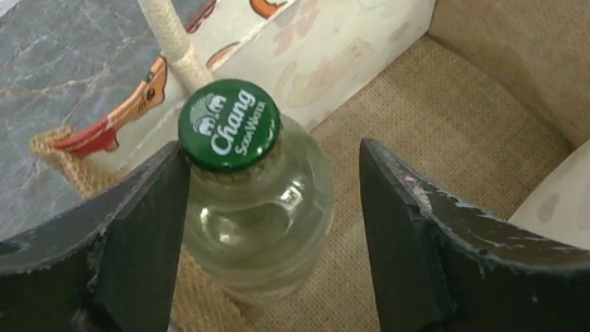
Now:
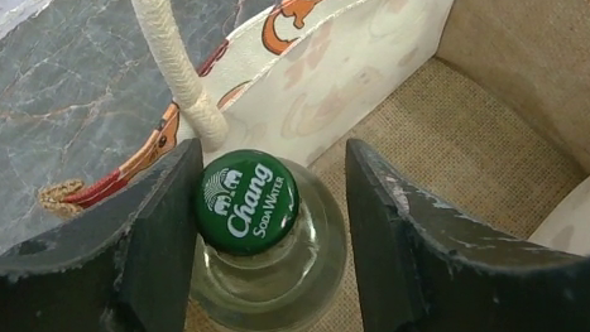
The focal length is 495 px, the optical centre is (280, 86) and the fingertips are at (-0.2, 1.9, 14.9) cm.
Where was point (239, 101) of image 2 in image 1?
[228, 63]
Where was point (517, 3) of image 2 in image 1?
out of view
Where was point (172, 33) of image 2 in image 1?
out of view
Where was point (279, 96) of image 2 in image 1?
[269, 63]
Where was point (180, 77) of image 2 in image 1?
[166, 28]
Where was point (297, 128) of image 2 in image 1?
[288, 98]
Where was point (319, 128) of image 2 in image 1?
[310, 100]
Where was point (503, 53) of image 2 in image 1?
[492, 26]
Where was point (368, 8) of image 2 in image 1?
out of view
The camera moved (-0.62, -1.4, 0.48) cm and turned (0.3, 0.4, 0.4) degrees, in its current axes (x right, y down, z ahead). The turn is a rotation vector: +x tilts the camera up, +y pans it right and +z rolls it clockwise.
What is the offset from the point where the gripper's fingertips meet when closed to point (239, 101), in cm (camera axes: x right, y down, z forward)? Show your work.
Match in image 1: (228, 63)
Lens distortion: small
Corrected for the turn = (228, 63) rotated by (-0.3, -0.4, -0.4) degrees = (224, 66)
Shift in y = 66 − 101 = -35 px
Pixels from centre = 66 − 86 = -20 px
Depth = (focal length × move down − pixels from centre × move ahead) / shift = (495 × (-1.4) − (-20) × 0.48) / (-35) = (-693 − (-9.6)) / (-35) = -683.4 / (-35) = 19.5 cm
Right of the camera = (x − centre x) × depth / focal length = (239 − 280) × 19.5 / 495 = -1.6 cm
Down from the camera = (y − centre y) × depth / focal length = (101 − 86) × 19.5 / 495 = 0.6 cm
Offset = (right, down, depth) − fingertips = (-1.6, 0.6, 19.5) − (-0.2, 1.9, 14.9) = (-1.4, -1.3, 4.6) cm
Between the fingers? no
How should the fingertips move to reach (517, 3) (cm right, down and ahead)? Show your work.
Match in image 1: out of view, so can't triangulate
Depth by eye ≈ 22.8 cm
Right of the camera = (x − centre x) × depth / focal length = (517 − 280) × 22.8 / 495 = 10.9 cm
Down from the camera = (y − centre y) × depth / focal length = (3 − 86) × 22.8 / 495 = -3.8 cm
Offset = (right, down, depth) − fingertips = (10.9, -3.8, 22.8) − (-0.2, 1.9, 14.9) = (11.1, -5.7, 7.9) cm
Between the fingers? no
